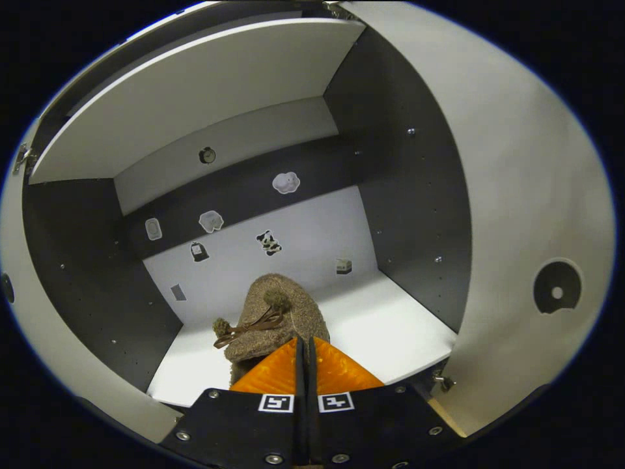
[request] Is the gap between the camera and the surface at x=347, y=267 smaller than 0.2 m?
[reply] No
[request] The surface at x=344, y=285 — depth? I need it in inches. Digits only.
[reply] 17.7
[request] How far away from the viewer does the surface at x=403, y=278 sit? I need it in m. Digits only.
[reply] 0.344
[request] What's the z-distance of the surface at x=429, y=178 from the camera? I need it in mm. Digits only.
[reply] 191
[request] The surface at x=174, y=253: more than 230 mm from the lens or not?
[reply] Yes
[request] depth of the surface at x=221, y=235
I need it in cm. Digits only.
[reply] 39.2
